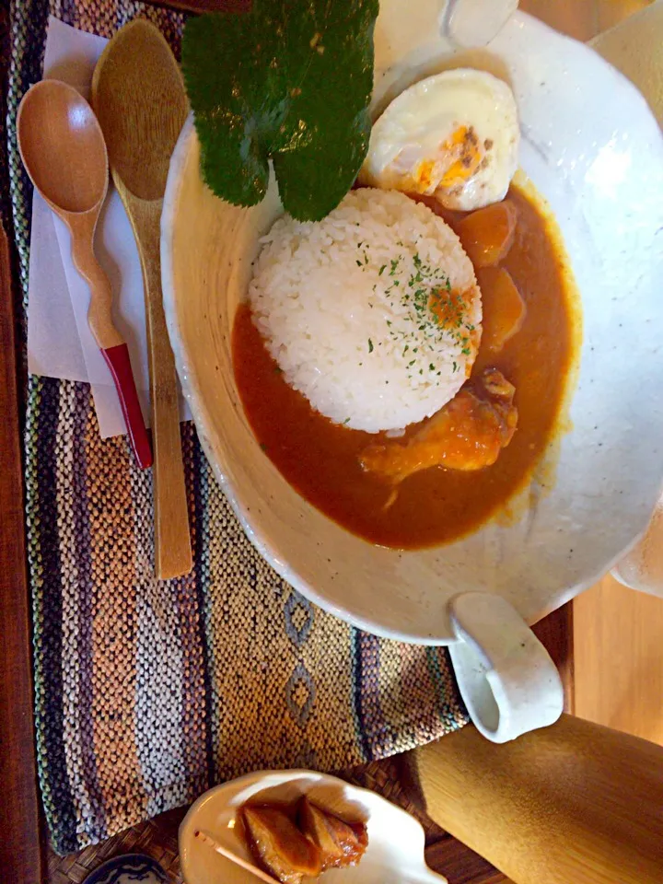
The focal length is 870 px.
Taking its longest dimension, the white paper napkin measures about 16.6 centimetres.
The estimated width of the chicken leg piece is 3.3 centimetres.
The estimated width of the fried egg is 6.3 centimetres.
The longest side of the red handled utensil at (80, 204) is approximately 15.6 centimetres.
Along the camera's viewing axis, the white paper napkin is 34.5 centimetres out.
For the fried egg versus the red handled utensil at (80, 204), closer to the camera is the red handled utensil.
